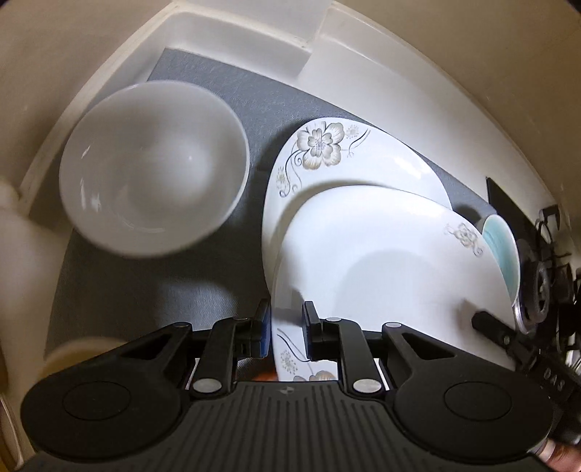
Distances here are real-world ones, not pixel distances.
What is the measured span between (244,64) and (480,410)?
0.289 m

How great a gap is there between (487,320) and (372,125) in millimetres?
230

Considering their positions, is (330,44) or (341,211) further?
(330,44)

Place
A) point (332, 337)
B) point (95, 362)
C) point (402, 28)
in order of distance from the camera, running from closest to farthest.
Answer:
point (95, 362) < point (332, 337) < point (402, 28)

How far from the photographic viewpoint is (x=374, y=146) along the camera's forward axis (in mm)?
228

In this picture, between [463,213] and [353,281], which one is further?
[463,213]

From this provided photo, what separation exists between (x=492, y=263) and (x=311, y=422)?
0.745ft

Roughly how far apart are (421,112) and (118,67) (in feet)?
1.212

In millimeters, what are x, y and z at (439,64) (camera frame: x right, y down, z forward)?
(221, -264, 290)

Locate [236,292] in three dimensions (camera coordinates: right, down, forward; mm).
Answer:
(-36, 33, 186)

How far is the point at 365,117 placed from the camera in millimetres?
275

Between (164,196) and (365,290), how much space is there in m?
0.153

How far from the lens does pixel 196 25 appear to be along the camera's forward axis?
7.16 inches

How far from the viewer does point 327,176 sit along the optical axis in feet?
0.693

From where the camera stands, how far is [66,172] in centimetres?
11.1

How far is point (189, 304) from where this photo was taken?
173 mm

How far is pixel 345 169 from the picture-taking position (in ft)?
0.718

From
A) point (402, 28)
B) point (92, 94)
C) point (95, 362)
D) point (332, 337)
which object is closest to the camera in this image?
point (95, 362)

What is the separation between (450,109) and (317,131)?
305 mm

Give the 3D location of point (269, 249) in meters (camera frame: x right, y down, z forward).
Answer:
(-0.012, 0.004, 0.167)

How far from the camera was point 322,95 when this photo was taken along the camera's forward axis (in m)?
0.259

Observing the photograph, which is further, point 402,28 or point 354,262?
point 402,28

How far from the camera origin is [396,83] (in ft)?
1.049
